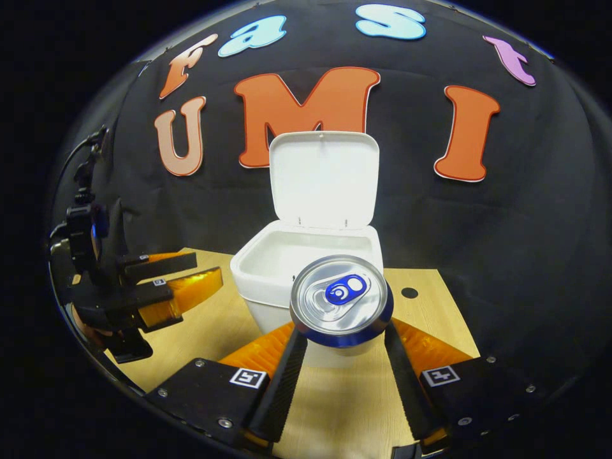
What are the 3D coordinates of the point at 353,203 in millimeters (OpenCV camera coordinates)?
(80, -50, 338)

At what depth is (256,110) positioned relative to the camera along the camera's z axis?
394 mm

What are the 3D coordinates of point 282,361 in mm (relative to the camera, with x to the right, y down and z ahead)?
(-16, 74, 82)

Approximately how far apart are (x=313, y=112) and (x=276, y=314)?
429 millimetres

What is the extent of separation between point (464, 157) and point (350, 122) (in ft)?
0.925

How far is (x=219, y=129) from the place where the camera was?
0.447 m

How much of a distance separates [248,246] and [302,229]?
0.383 ft

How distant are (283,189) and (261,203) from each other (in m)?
0.218

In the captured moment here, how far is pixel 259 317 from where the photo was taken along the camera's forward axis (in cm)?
25.4

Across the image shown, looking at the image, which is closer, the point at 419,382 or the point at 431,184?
the point at 419,382

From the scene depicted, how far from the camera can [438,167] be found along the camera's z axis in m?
0.382

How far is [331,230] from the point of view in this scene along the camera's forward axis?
364 millimetres

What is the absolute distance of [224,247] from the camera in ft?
2.419

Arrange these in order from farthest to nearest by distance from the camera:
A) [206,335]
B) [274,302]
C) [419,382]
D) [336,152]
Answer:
[206,335] > [336,152] > [274,302] > [419,382]

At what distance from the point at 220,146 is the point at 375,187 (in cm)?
42.6

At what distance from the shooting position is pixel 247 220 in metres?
0.615

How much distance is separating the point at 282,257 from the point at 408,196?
34.0 cm

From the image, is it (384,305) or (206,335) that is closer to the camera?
(384,305)

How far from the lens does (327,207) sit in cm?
35.5

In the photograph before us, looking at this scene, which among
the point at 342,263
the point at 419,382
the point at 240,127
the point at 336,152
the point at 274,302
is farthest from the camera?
the point at 240,127

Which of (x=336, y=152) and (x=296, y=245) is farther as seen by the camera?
(x=296, y=245)

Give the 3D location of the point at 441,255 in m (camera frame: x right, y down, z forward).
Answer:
(0.419, 0.091, 0.531)

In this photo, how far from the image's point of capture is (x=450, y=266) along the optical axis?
0.546m
